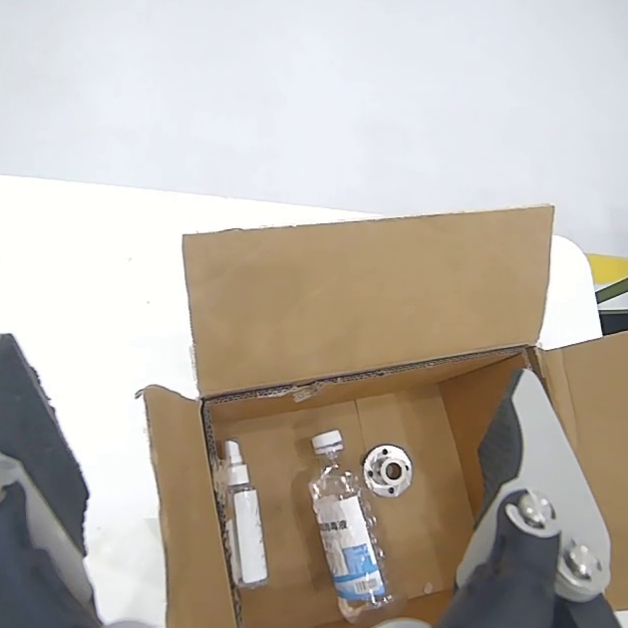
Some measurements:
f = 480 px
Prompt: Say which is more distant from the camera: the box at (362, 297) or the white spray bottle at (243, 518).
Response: white spray bottle

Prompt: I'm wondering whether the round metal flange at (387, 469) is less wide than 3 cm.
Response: nope

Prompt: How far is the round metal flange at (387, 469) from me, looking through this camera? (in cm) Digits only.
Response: 52.9

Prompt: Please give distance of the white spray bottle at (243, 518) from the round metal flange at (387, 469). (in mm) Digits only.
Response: 173

